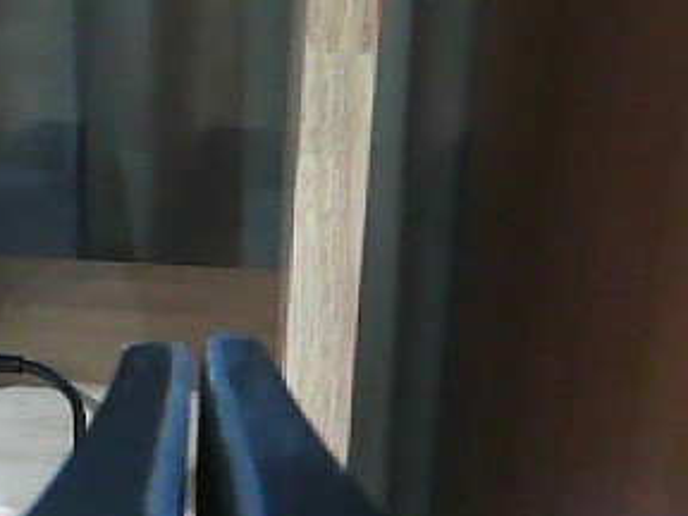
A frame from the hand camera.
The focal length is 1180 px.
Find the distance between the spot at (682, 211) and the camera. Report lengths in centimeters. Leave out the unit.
48.2
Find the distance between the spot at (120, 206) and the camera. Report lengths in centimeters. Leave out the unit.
71.7
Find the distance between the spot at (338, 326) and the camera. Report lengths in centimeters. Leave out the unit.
31.3
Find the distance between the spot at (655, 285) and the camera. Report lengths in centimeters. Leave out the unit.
50.5
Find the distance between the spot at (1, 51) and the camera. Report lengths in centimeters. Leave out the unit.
65.4
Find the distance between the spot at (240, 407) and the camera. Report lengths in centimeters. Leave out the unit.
10.1
